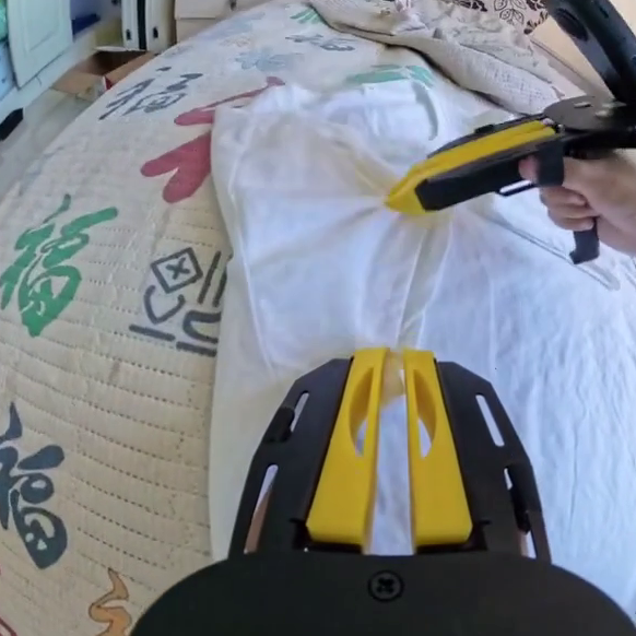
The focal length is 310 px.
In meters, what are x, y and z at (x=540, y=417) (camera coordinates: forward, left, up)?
(0.193, -0.176, -0.080)

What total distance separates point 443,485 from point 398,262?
0.197 meters

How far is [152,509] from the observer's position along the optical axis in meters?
0.144

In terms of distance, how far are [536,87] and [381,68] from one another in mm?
322

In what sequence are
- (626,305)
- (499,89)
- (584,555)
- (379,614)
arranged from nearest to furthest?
(379,614), (584,555), (626,305), (499,89)

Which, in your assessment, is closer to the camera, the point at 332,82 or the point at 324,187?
the point at 324,187

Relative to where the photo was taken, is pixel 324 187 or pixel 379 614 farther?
pixel 324 187

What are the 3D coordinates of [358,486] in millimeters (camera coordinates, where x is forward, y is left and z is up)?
(67, -8, -41)

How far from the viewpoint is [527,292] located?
0.808 feet

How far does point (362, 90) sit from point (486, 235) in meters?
0.264

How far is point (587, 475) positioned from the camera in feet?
0.565

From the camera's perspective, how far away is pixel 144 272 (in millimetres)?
207

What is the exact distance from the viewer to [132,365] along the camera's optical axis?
0.177 m

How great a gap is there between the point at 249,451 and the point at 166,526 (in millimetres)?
68

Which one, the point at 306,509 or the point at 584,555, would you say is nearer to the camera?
the point at 306,509

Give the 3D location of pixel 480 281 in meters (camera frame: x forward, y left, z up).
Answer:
(0.242, -0.140, 0.035)

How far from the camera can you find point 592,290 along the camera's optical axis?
0.876ft

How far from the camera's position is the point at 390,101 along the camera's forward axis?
0.342m

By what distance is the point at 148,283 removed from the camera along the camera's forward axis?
0.202 metres

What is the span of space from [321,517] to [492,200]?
1.160ft

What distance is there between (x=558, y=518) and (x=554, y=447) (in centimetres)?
6.2

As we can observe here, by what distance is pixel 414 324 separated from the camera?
0.215m

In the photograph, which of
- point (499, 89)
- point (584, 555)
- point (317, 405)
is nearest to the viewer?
point (317, 405)
